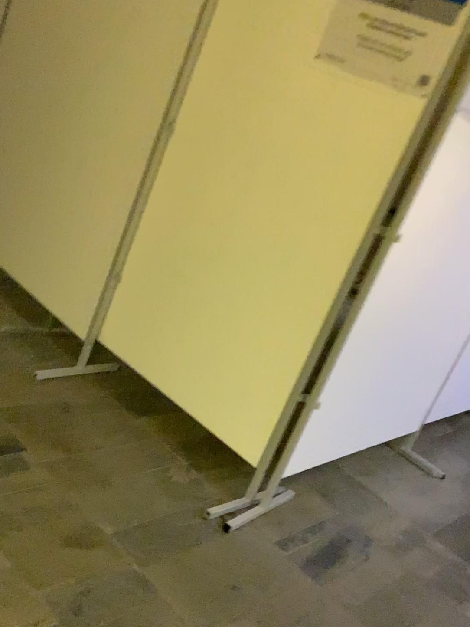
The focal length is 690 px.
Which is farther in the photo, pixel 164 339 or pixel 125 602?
pixel 164 339

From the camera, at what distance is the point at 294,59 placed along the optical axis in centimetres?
226

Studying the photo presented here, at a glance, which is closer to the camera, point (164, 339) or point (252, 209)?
point (252, 209)

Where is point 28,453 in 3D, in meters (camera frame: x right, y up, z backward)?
(-0.65, -0.44, -2.18)

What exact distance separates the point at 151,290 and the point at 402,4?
1309 mm

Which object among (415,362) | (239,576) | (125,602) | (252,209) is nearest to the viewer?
(125,602)

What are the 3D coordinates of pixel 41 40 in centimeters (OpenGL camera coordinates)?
(-83, 118, -303)

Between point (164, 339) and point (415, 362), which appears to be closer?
point (164, 339)

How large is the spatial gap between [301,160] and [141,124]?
2.27 ft

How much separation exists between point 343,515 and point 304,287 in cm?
93

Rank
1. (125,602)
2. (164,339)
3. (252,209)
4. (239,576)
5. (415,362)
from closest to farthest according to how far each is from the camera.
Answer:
(125,602) → (239,576) → (252,209) → (164,339) → (415,362)

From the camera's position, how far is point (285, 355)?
7.48 ft

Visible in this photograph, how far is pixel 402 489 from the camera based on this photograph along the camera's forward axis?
2962mm

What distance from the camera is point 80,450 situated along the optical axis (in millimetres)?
2307

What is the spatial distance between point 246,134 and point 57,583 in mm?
1523

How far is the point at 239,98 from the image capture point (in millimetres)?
2399

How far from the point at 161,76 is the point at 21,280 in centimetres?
115

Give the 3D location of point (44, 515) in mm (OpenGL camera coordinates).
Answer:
(-532, -564, -1942)

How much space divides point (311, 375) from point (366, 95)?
883 mm

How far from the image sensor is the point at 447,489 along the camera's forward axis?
3150mm

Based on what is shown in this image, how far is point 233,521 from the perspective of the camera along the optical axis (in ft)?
7.38

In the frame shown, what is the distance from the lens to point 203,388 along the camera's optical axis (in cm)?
249

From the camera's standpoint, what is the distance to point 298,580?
210 cm
